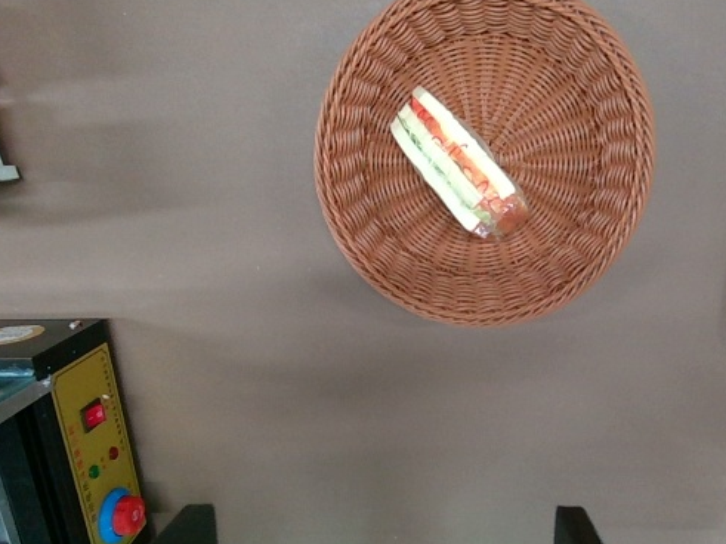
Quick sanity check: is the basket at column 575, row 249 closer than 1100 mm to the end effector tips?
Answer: Yes.
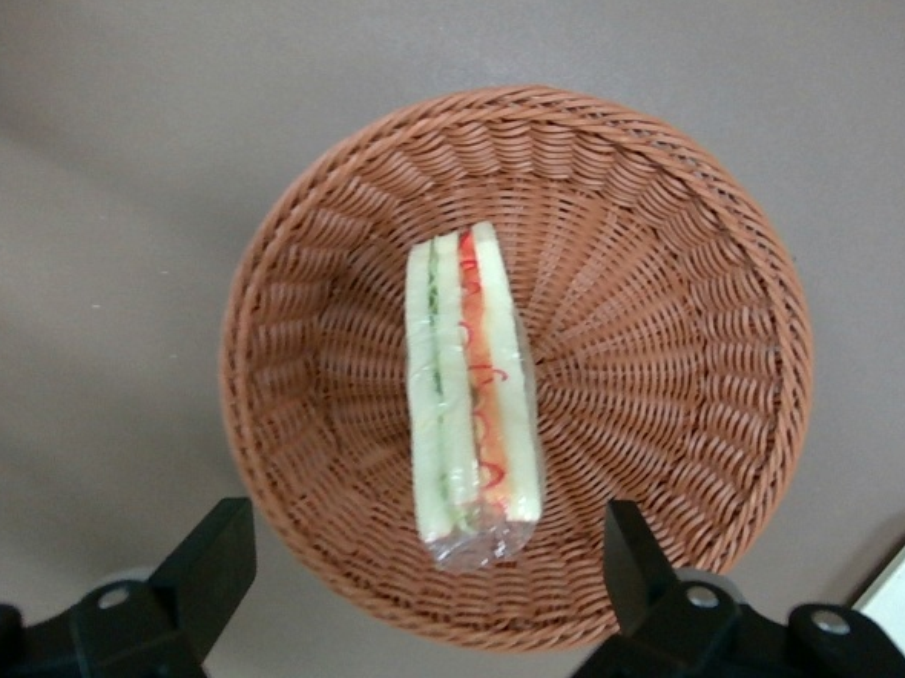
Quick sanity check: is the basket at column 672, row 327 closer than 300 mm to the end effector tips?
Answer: Yes.
